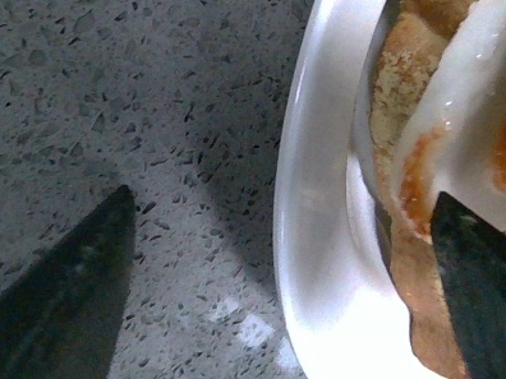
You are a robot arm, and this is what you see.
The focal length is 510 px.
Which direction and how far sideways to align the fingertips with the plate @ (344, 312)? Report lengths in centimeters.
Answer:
Right 1.5 cm
